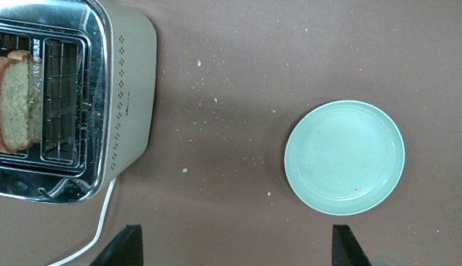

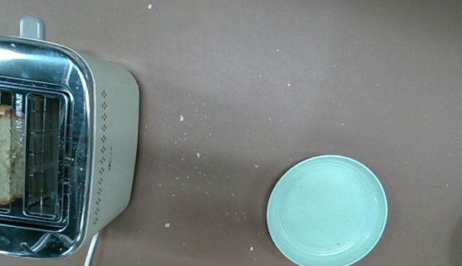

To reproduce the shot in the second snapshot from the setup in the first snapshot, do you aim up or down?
Up.
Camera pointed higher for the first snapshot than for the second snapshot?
No.
